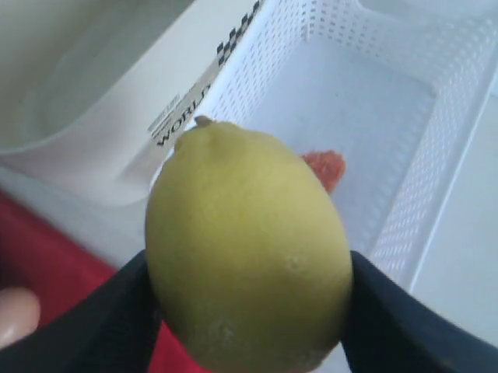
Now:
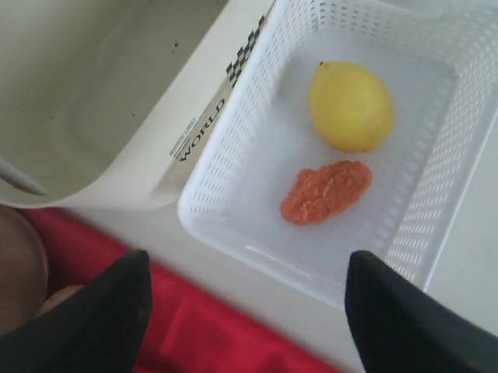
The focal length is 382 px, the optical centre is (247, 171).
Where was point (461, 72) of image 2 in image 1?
[440, 89]
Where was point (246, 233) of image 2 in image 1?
hidden
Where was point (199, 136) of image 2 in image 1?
[180, 121]
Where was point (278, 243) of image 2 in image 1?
hidden
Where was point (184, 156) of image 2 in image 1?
[162, 140]
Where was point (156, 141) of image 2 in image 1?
[137, 105]
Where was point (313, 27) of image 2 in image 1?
[302, 35]
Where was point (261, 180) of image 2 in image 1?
hidden
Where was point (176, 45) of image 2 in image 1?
hidden
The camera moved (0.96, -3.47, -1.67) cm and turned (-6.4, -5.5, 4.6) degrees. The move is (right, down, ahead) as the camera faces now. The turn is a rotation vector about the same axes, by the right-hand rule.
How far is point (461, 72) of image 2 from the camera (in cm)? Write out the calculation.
Same point in image 1: (440, 89)
Lens distortion: small
Without the rotation = (440, 89) rotated by (6.4, 5.5, -4.6) degrees = (487, 19)
Parallax in y = 19 − 72 = -53 px
Pixels from centre = 19 − 171 = -152 px
Depth = (focal length × move down − pixels from centre × move ahead) / parallax = (382 × (-3.47) − (-152) × (-1.67)) / (-53) = (-1325.54 − 253.84) / (-53) = -1579.38 / (-53) = 29.8 cm
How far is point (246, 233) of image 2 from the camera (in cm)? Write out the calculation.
Same point in image 1: hidden, so can't triangulate
Depth ≈ 30.7 cm
